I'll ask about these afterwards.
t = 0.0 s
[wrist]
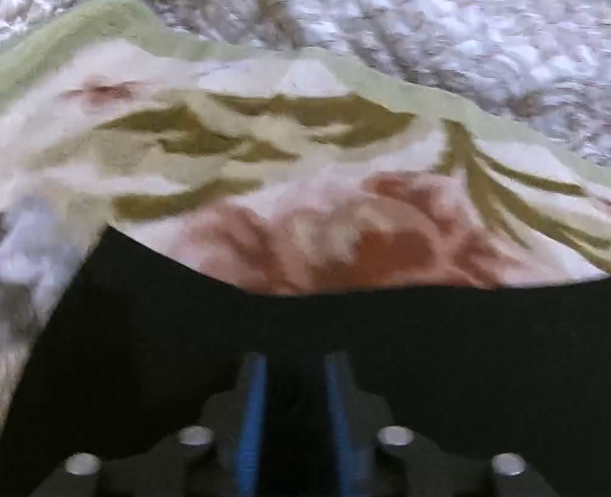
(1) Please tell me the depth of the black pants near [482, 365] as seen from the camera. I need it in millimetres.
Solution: Approximately 154 mm
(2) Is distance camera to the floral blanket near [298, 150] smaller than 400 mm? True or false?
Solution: True
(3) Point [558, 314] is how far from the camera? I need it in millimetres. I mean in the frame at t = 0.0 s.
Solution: Approximately 178 mm
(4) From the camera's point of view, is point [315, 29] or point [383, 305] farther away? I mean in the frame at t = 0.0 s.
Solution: Point [315, 29]
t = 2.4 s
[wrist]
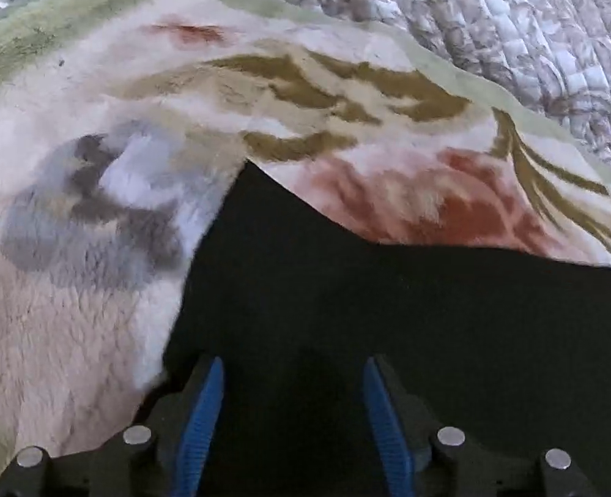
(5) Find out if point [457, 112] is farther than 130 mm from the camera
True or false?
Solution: True
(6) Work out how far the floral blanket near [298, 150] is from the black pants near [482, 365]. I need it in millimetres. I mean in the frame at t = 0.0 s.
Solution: Approximately 175 mm
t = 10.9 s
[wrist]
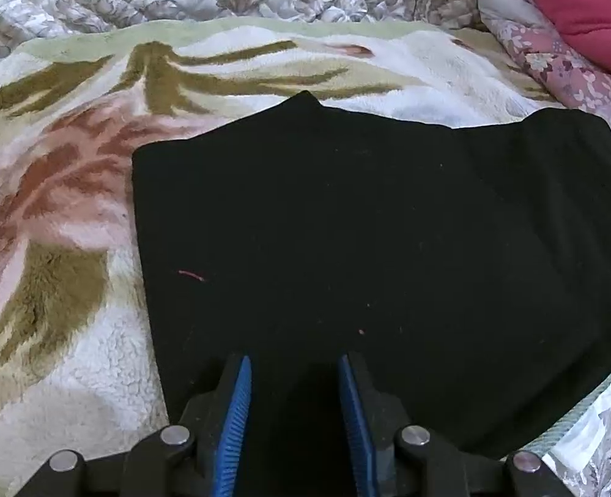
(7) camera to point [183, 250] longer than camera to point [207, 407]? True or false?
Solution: True
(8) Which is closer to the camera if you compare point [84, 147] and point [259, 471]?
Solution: Point [259, 471]
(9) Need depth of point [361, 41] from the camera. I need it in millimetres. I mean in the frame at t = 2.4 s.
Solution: Approximately 268 mm
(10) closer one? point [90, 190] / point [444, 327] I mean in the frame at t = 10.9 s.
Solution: Point [444, 327]
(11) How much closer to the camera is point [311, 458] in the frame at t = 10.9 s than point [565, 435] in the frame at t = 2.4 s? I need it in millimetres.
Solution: 27 mm
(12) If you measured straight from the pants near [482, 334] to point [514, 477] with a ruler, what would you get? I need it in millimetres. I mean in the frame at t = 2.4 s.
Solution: Approximately 104 mm
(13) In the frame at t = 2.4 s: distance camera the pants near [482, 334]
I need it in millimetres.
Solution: Approximately 160 mm
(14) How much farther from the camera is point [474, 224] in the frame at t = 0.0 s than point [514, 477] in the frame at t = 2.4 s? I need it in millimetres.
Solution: 169 mm
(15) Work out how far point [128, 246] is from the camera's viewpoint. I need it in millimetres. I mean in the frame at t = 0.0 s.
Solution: Approximately 147 mm
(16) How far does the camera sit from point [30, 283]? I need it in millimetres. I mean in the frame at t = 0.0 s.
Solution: Approximately 121 mm
